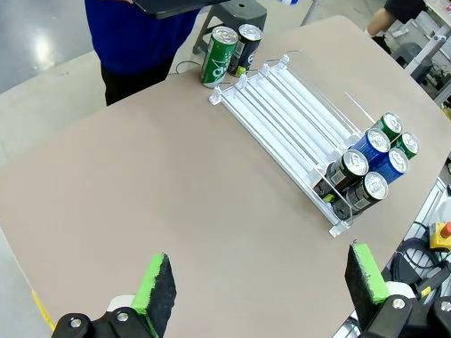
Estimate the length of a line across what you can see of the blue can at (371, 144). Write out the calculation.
Real size: about 5.1 cm
Edge pixels: (363, 136), (383, 156)
Apparent size = sqrt((383 - 363)^2 + (156 - 136)^2) = 28 px
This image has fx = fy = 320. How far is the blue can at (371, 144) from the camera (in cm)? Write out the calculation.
Distance = focal length * real size / apparent size = 320 * 5.1 / 28 = 58.3 cm
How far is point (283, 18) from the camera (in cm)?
240.9
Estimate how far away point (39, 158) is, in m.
0.500
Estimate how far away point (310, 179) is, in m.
0.632
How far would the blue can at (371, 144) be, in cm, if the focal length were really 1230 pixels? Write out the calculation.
Distance = focal length * real size / apparent size = 1230 * 5.1 / 28 = 224.0 cm
